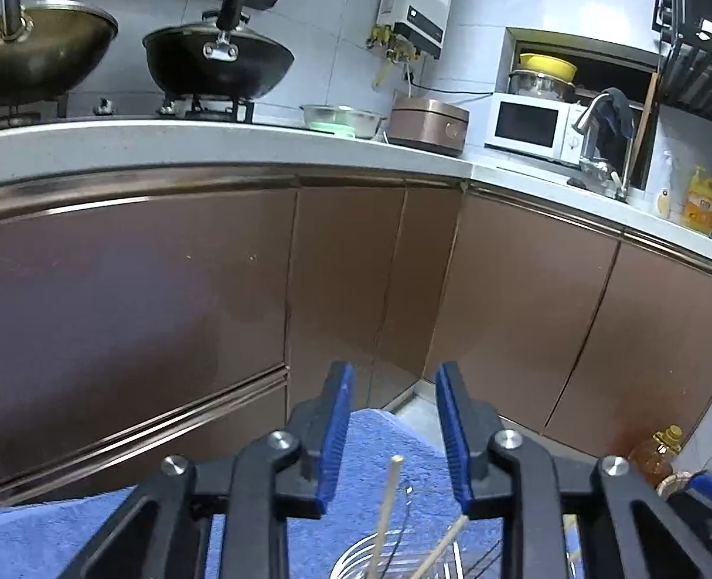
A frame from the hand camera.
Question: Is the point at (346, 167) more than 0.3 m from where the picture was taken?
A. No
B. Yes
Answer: B. Yes

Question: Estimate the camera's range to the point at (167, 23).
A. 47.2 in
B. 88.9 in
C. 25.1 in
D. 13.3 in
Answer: C. 25.1 in

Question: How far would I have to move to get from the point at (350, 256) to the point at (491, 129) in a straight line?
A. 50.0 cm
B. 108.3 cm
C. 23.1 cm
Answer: B. 108.3 cm

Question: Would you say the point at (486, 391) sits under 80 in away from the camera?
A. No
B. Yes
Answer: B. Yes

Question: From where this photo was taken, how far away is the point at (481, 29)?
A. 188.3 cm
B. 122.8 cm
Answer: B. 122.8 cm

